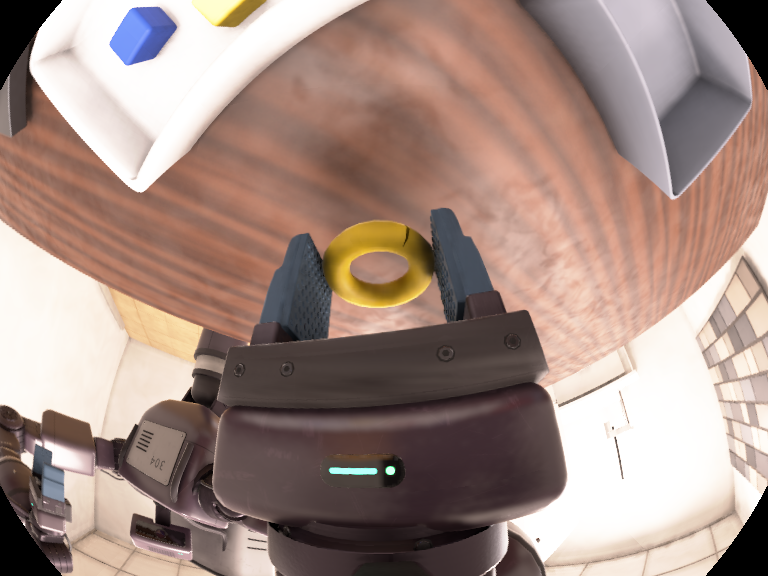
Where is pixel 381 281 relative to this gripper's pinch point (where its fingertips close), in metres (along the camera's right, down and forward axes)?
(0.002, 0.013, 0.127)

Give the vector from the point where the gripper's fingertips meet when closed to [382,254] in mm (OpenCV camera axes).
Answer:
(3, -10, 99)

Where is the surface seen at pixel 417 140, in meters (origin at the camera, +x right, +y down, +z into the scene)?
(0.022, -0.096, 0.149)

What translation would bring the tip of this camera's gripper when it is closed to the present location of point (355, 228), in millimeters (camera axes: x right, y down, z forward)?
(-8, -6, -20)

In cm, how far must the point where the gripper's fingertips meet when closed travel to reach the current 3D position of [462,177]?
9.5

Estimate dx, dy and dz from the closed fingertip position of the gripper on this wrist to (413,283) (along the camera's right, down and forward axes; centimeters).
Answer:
(1.9, 1.7, 0.3)

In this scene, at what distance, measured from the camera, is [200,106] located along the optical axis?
0.243ft

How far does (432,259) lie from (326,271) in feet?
0.167

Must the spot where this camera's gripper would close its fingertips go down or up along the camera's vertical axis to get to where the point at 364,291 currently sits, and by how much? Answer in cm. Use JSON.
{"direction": "down", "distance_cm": 2.1}

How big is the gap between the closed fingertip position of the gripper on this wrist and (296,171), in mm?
90

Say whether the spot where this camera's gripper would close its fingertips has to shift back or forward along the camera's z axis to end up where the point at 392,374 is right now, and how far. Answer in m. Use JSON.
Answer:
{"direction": "back", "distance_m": 0.069}

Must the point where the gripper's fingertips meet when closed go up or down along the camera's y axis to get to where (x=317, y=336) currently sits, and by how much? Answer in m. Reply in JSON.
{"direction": "down", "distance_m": 0.041}

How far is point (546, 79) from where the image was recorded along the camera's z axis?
0.107 m

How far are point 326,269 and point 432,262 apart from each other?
0.051 meters

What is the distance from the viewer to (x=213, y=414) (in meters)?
0.476

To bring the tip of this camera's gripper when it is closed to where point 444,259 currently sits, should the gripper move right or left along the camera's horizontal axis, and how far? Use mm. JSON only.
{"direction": "right", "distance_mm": 26}

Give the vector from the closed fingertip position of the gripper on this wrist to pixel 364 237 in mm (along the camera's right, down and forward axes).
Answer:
(-4, -2, -22)

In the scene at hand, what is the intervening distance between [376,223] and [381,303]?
50 millimetres

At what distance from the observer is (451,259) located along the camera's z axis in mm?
91

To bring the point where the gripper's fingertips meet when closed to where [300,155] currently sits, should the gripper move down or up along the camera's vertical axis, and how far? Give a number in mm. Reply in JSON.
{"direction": "up", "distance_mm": 69}
